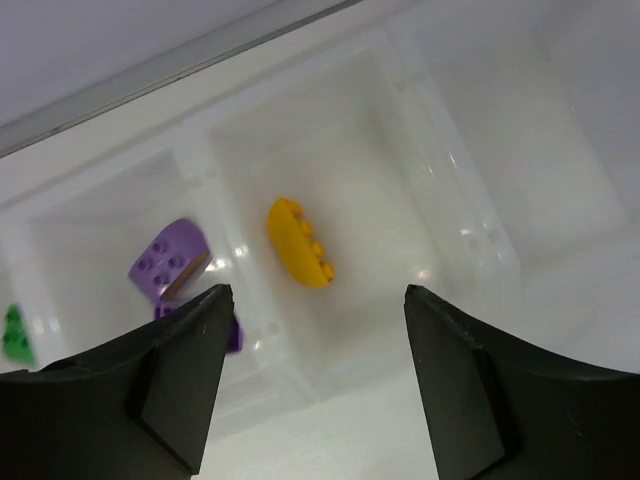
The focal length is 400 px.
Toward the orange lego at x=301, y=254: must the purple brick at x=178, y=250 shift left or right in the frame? right
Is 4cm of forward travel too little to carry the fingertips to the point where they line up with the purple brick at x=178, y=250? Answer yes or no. yes
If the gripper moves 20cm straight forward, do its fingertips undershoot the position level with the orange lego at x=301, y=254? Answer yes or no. no
